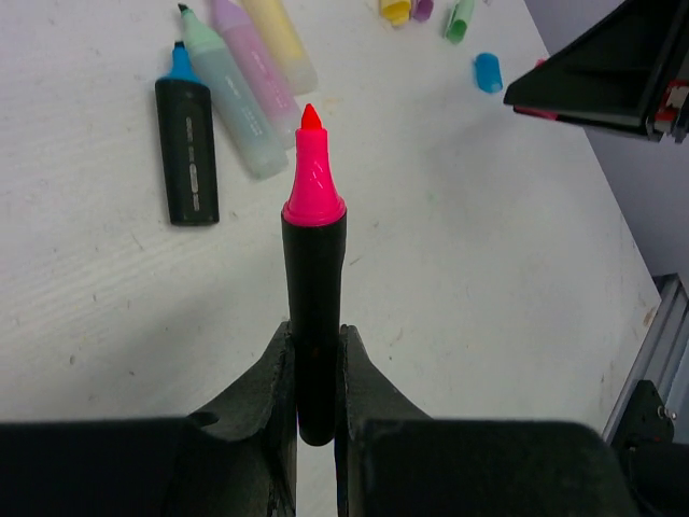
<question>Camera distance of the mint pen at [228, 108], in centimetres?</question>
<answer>I'd say 23 centimetres.</answer>
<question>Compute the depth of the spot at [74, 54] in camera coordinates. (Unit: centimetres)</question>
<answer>Depth: 20 centimetres.</answer>
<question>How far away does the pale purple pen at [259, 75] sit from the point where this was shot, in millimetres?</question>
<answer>It's about 240 millimetres away.</answer>
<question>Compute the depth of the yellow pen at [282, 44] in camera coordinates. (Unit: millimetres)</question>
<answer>I'd estimate 255 millimetres.</answer>
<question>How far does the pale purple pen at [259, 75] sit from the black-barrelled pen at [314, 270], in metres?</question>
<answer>Somewhere around 0.18 metres.</answer>
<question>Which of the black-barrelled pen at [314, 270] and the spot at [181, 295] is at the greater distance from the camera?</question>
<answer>Farther: the spot at [181, 295]</answer>
